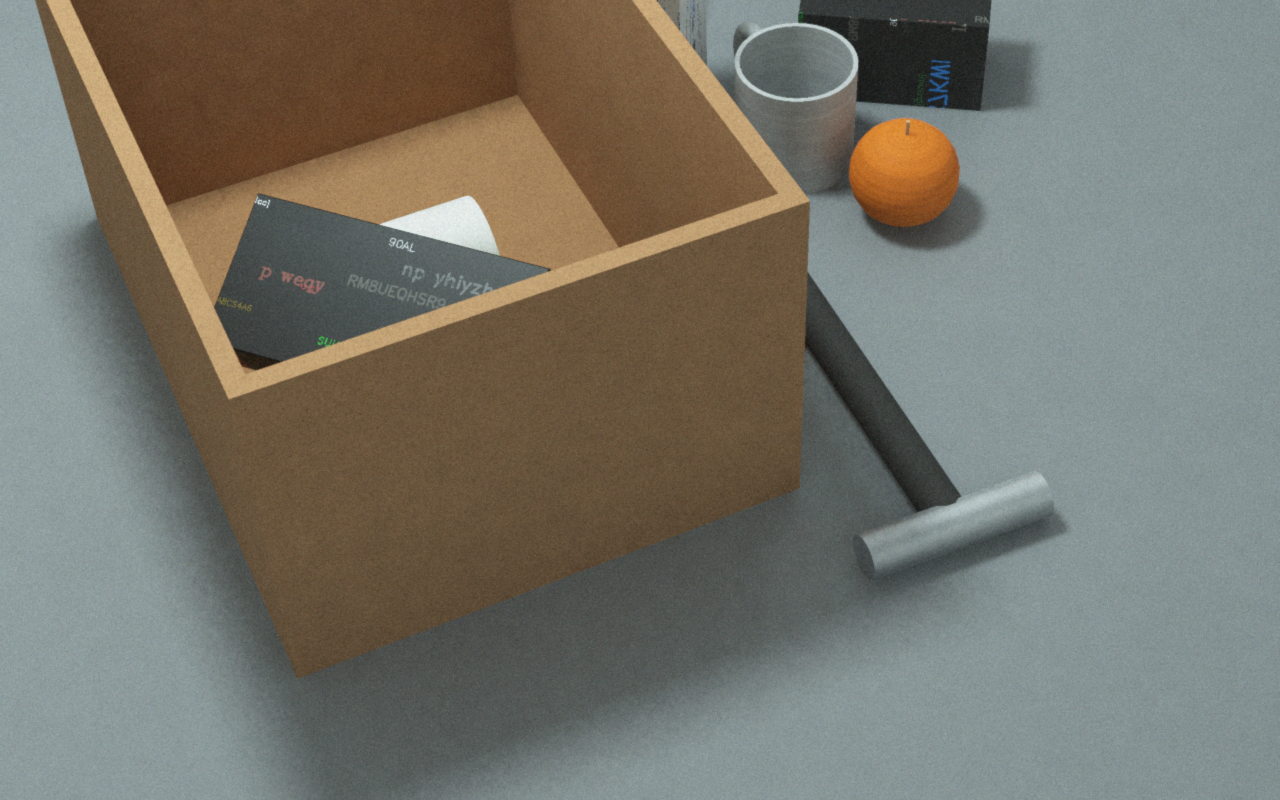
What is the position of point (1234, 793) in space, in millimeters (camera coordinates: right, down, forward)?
(299, 198, 1118)

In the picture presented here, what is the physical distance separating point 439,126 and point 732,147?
38.5cm

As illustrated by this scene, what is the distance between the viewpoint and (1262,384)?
4.280 ft

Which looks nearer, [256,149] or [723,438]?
[723,438]

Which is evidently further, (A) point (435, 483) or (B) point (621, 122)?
(B) point (621, 122)

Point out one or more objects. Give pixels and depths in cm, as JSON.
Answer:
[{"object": "mug", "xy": [799, 72], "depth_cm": 144.8}]

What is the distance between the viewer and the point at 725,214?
1.094 m

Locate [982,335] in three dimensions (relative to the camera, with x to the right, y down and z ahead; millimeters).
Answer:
(206, -39, 1338)

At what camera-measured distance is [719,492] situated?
123.1cm

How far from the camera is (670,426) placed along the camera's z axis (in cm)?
117.3

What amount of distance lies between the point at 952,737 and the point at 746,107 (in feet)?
1.464

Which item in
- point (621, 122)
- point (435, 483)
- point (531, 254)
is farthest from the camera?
point (531, 254)

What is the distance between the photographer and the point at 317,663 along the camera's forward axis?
1.181 metres

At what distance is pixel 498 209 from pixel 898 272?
25.8 centimetres

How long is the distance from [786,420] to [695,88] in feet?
0.616

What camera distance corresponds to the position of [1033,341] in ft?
4.375

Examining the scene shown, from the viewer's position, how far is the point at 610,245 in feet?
4.581

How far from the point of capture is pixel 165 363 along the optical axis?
1305mm
